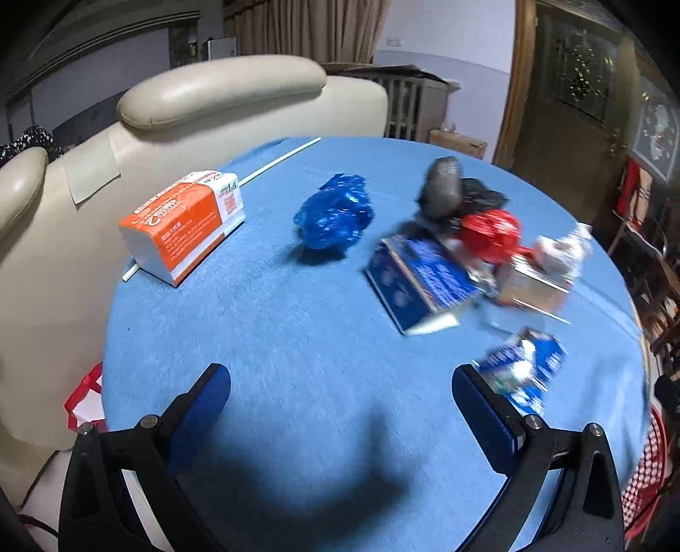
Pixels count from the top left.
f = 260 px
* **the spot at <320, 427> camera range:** 170 millimetres
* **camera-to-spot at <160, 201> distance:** 246 millimetres
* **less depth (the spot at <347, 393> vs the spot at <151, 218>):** the spot at <347, 393>
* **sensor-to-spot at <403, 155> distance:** 564 millimetres
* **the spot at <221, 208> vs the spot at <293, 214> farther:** the spot at <293, 214>
